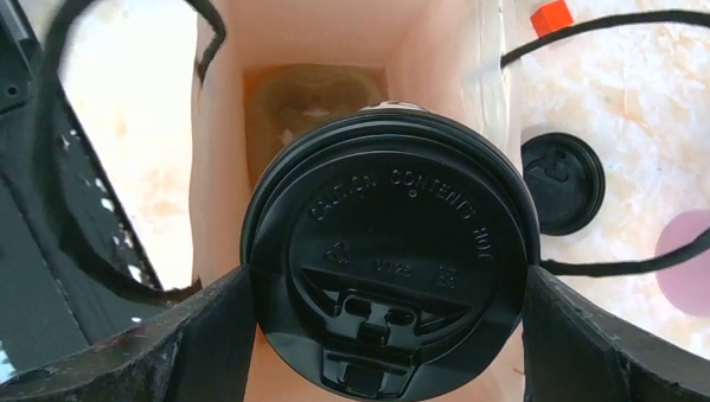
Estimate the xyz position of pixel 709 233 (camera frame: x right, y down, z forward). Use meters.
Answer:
(0.311, 0.028, 0.418)

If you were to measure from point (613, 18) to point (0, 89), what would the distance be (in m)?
0.542

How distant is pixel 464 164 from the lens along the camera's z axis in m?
0.132

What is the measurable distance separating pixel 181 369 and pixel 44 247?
0.394 m

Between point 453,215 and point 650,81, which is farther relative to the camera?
point 650,81

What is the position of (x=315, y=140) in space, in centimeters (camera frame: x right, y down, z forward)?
(-1.0, -1.6, 13.6)

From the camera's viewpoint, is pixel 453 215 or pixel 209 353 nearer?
pixel 209 353

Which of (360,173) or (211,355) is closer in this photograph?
(211,355)

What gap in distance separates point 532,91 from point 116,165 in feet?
1.216

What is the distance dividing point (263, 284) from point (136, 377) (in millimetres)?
66

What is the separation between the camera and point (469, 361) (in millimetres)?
144

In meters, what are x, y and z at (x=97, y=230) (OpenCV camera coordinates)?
(-0.205, 0.024, 0.431)

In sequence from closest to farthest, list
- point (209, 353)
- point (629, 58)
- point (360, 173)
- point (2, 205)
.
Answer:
point (209, 353) → point (360, 173) → point (2, 205) → point (629, 58)

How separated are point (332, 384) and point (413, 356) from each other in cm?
2.5

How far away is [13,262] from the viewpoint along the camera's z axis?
41.8 cm

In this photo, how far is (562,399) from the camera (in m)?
0.106

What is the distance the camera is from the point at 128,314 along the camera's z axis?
0.428 meters

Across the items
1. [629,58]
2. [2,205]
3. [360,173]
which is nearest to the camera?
[360,173]

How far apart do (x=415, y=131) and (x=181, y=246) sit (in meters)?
0.348

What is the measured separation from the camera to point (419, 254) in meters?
0.138

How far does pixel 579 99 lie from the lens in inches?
18.77

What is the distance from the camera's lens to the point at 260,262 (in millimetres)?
144

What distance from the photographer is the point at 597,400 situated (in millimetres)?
86
